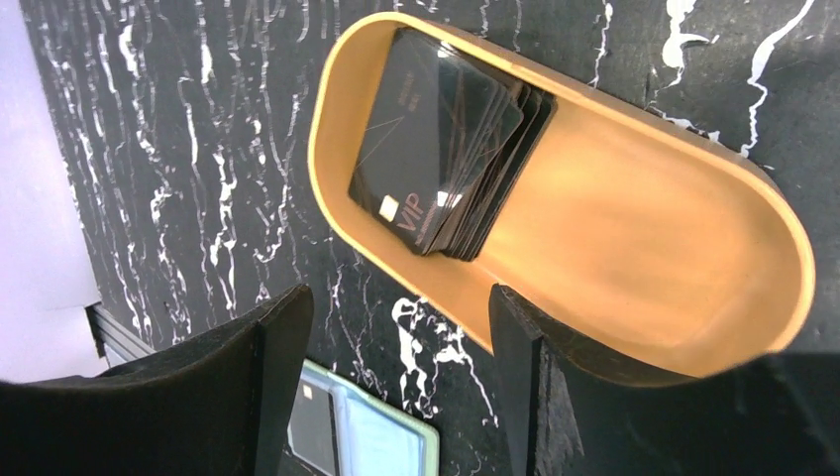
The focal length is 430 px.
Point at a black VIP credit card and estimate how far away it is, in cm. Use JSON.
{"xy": [456, 121], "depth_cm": 17.3}
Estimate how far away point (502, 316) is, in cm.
12.6
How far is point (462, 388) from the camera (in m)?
0.250
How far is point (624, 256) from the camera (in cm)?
17.1
